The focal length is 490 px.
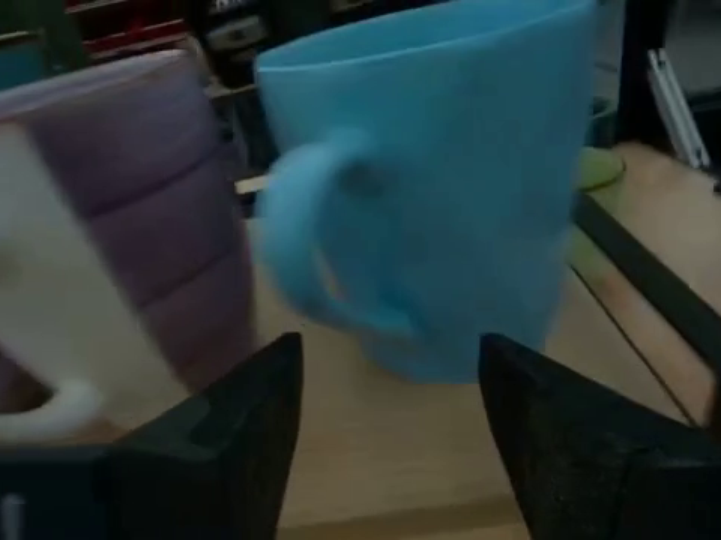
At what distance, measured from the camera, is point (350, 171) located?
0.10 metres

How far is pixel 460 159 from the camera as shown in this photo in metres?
0.10

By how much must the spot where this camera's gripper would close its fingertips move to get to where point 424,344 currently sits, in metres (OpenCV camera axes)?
(0.009, 0.001, 0.027)

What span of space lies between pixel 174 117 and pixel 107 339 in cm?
6.0

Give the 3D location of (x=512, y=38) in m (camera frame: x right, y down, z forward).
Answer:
(0.027, -0.041, 0.086)

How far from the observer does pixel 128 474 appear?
3.7 centimetres

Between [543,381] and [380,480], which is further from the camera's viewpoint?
[380,480]

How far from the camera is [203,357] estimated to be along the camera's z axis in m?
0.15

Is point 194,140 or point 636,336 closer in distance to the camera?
point 194,140

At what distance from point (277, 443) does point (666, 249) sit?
44.4 centimetres

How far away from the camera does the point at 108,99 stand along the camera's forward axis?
10.4 cm

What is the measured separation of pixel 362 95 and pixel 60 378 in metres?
0.11

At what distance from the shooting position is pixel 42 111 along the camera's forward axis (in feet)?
0.32

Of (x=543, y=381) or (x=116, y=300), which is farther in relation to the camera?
(x=116, y=300)

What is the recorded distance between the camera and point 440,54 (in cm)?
8.6

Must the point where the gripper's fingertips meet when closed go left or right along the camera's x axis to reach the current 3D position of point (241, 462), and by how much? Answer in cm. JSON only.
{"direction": "left", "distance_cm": 2.5}

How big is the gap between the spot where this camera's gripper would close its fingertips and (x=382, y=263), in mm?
24

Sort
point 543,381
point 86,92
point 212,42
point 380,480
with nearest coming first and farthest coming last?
point 543,381
point 86,92
point 380,480
point 212,42

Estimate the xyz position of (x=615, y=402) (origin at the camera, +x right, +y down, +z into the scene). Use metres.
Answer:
(0.038, 0.020, 0.073)

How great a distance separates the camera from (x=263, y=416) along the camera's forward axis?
2.84 inches

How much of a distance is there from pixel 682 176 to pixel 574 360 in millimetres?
493

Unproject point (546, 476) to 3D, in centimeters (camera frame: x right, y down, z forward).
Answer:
(3.0, 3.4, 7.8)

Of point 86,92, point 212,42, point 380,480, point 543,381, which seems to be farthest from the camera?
point 212,42

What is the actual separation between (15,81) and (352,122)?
187mm

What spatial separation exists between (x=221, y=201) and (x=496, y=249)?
7.6cm

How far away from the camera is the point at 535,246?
0.12 m

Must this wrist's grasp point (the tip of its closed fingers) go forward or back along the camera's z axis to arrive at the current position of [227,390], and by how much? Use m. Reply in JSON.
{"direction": "back", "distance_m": 0.034}
